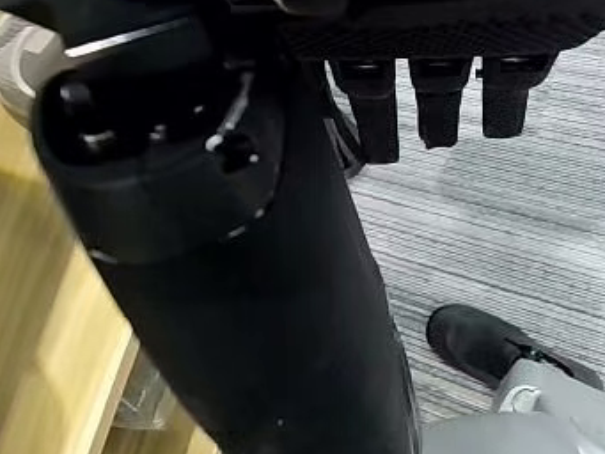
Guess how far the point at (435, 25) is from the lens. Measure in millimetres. 57 millimetres
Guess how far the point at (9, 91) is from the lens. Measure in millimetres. 420 millimetres
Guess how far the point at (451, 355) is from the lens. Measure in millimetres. 557 millimetres
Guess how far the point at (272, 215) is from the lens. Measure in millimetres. 62 millimetres
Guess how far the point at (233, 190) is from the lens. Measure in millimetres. 58 millimetres
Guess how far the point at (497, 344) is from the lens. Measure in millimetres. 533 millimetres
